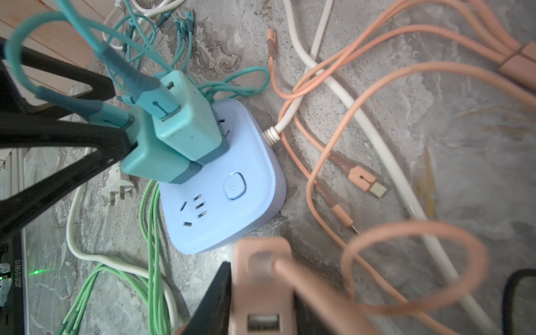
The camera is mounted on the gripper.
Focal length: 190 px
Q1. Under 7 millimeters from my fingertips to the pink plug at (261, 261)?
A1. No

